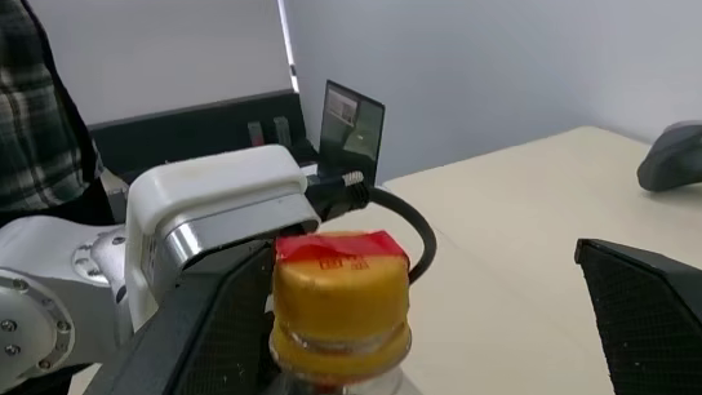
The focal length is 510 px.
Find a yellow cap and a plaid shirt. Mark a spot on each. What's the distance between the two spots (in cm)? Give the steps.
Yellow cap: at (340, 284), depth ≈ 9.5 cm
Plaid shirt: at (34, 159), depth ≈ 72.2 cm
Offset across the image ≈ 48.2 cm
Depth offset = 72.2 − 9.5 = 62.7 cm
Straight-line distance = √(offset across the image² + depth offset²) = √(48.2² + 62.7²) = 79.1 cm
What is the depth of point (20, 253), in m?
0.21
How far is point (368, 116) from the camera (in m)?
0.90
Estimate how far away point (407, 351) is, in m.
0.11
